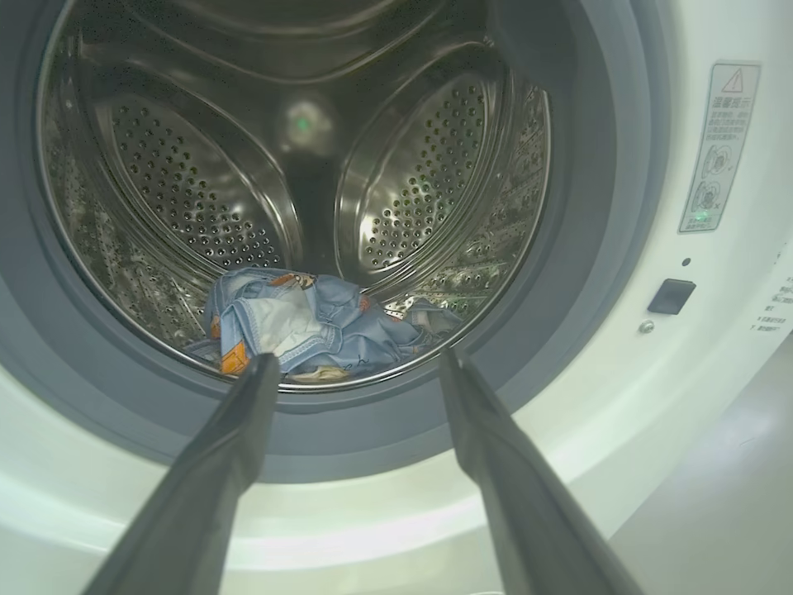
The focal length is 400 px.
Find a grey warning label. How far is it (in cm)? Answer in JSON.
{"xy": [736, 77], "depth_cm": 15.7}
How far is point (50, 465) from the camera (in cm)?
22.3
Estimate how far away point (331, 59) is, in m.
0.396
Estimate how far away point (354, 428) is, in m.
0.279
